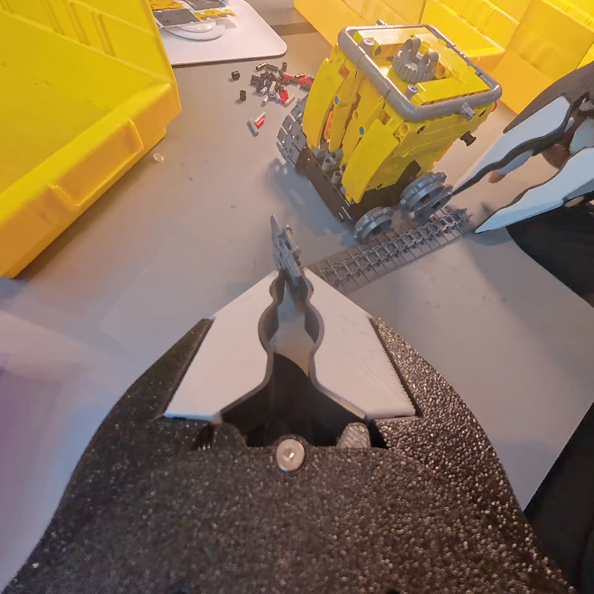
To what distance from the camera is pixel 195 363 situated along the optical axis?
7.8cm

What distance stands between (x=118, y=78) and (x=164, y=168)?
3.22 inches

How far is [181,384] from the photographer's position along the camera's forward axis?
0.071 metres

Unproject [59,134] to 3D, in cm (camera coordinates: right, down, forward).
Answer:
(-21.9, -14.9, 22.9)

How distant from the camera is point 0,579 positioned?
119 mm

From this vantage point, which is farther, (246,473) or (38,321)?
(38,321)

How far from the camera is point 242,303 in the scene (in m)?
0.105

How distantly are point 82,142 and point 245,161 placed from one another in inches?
5.27

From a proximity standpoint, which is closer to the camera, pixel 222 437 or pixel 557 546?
pixel 222 437

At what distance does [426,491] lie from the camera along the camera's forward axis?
0.154ft

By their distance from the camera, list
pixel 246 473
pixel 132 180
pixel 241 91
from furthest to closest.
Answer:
pixel 241 91 > pixel 132 180 > pixel 246 473

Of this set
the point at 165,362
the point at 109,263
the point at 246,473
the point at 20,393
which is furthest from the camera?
the point at 109,263

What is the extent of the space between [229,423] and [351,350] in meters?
0.043

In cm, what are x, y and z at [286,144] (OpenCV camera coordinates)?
(-1.1, -14.9, 24.2)

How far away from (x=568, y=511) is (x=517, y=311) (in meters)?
0.152

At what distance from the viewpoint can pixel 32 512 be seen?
5.11 inches

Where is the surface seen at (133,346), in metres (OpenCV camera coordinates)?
(-0.112, 0.034, 0.170)

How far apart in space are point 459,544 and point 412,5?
1.421 feet

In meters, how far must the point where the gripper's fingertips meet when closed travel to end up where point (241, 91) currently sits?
0.275

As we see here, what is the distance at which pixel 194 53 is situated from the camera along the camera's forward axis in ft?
1.032

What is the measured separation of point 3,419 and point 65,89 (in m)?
0.305

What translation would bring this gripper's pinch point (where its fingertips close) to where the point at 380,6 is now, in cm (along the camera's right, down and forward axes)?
(10.1, -33.4, 14.7)

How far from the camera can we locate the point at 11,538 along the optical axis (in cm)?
12.5

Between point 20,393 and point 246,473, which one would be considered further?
point 20,393

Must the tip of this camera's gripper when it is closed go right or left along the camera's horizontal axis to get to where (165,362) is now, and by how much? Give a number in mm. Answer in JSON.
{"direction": "left", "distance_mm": 41}

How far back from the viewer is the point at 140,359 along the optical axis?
0.550 feet

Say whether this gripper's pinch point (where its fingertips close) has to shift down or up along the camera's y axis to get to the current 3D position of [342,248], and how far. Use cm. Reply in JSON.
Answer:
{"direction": "up", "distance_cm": 3.2}
